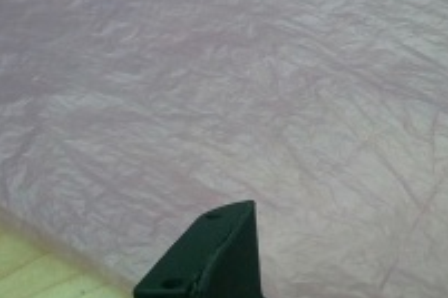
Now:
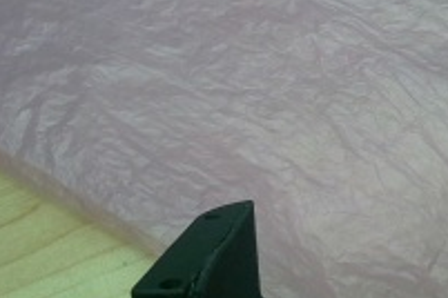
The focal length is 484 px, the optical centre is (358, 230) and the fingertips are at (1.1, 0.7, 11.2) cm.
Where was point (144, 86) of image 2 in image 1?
[101, 114]
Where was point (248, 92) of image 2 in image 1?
[206, 116]
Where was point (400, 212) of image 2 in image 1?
[353, 231]
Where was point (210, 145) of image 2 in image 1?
[167, 171]
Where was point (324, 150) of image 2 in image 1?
[280, 172]
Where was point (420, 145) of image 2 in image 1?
[373, 164]
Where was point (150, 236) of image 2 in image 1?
[104, 265]
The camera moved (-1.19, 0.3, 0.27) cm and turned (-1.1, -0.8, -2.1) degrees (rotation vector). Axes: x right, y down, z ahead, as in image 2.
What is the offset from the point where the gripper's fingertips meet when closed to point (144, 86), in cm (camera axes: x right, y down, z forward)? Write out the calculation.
Match in image 1: (101, 114)
Lens distortion: small
Corrected for the turn = (101, 114) rotated by (1.1, 0.8, 2.1) degrees = (113, 96)
Shift in x = 113 - 144 = -31 px
Pixels from centre = 113 - 358 = -245 px
Depth = (focal length * move right - pixels from centre * move ahead) / shift = (484 * (-1.19) - (-245) * 0.27) / (-31) = (-575.96 - (-66.15)) / (-31) = -509.81 / (-31) = 16.4 cm
Right of the camera = (x - centre x) * depth / focal length = (144 - 358) * 16.4 / 484 = -7.3 cm
Down from the camera = (y - centre y) * depth / focal length = (86 - 230) * 16.4 / 484 = -4.9 cm
Offset = (right, down, depth) - fingertips = (-7.3, -4.9, 16.4) - (1.1, 0.7, 11.2) = (-8.4, -5.6, 5.2) cm
Between the fingers? no
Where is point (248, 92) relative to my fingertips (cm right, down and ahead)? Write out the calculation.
Match in image 1: (206, 116)
Lens distortion: small
Corrected for the turn = (206, 116) rotated by (1.1, 0.8, 2.1) degrees = (217, 101)
Shift in x = 217 - 248 = -31 px
Pixels from centre = 217 - 358 = -141 px
Depth = (focal length * move right - pixels from centre * move ahead) / shift = (484 * (-1.19) - (-141) * 0.27) / (-31) = (-575.96 - (-38.07)) / (-31) = -537.89 / (-31) = 17.4 cm
Right of the camera = (x - centre x) * depth / focal length = (248 - 358) * 17.4 / 484 = -4.0 cm
Down from the camera = (y - centre y) * depth / focal length = (92 - 230) * 17.4 / 484 = -5.0 cm
Offset = (right, down, depth) - fingertips = (-4.0, -5.0, 17.4) - (1.1, 0.7, 11.2) = (-5.1, -5.7, 6.2) cm
Between the fingers? no
